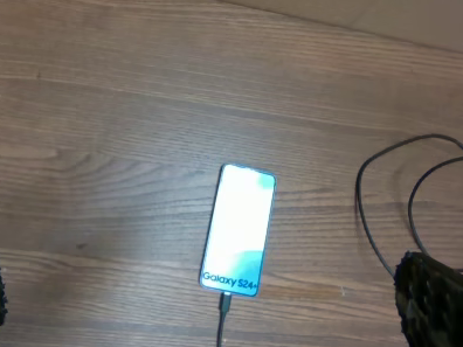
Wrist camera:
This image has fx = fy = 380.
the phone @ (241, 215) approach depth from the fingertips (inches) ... 12.9
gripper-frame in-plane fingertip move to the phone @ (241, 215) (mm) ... right: 67; down: 230
